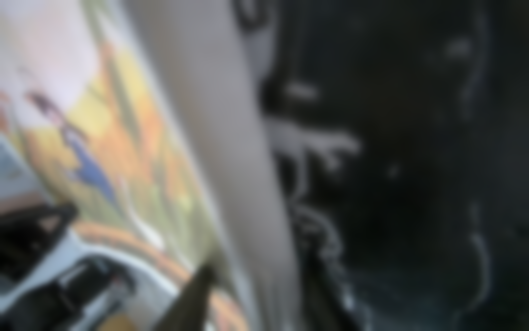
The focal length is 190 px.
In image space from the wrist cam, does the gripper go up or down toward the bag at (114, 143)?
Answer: Up.
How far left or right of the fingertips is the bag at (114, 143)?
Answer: Left 66 mm.
